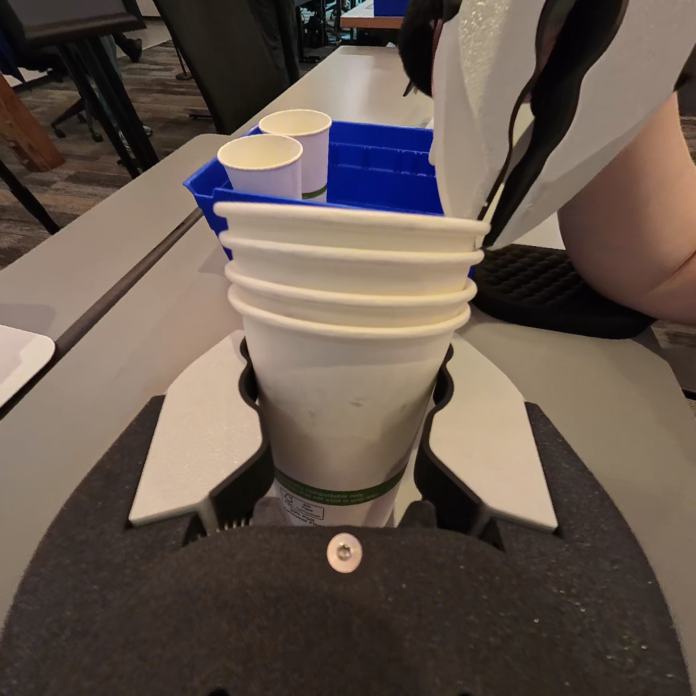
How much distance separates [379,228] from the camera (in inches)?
2.58

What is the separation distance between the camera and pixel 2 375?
270 millimetres

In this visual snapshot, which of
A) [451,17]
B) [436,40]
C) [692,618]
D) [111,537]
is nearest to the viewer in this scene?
[111,537]

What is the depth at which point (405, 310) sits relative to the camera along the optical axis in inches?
2.95

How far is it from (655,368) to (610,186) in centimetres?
17.6

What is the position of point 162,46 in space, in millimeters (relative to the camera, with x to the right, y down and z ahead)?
(-2850, -4642, 4497)

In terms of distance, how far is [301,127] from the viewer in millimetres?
387

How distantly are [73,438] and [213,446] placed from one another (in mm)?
259

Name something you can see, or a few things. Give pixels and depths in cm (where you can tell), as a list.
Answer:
- blue bin (380, 181): 41.8 cm
- black mesh chair seat (546, 293)

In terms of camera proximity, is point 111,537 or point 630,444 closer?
point 111,537

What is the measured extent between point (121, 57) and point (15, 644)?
255.46 inches

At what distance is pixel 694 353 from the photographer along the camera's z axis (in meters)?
0.417

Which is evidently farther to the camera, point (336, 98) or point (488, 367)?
point (336, 98)

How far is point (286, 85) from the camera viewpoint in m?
2.453

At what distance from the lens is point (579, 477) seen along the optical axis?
0.067 meters

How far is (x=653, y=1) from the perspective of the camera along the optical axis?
0.238 feet

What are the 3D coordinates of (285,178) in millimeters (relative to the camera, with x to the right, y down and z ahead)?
(-65, -175, 303)

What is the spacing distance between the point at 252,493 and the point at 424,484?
0.043 m
